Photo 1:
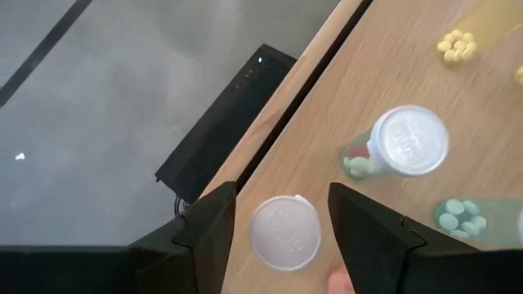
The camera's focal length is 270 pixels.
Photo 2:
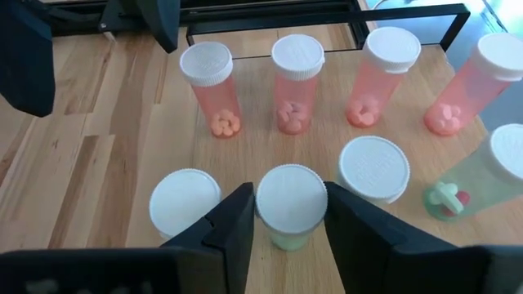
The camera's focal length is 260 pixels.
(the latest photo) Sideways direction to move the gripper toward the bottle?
Right
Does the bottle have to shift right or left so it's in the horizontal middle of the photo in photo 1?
Left
